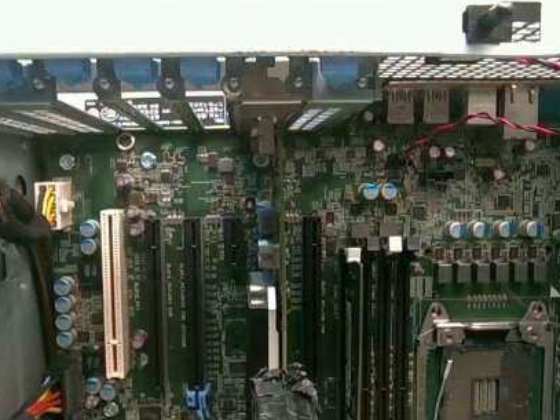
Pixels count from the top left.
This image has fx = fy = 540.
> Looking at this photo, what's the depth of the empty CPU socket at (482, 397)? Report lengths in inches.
11.7
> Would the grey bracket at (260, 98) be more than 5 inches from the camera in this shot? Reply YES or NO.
YES.
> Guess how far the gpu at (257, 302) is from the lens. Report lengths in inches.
8.6
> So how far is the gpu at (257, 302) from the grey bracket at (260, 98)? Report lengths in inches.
3.3
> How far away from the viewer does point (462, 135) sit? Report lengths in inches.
11.3
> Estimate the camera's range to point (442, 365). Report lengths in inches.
11.5
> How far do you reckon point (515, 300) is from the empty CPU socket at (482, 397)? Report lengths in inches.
2.2
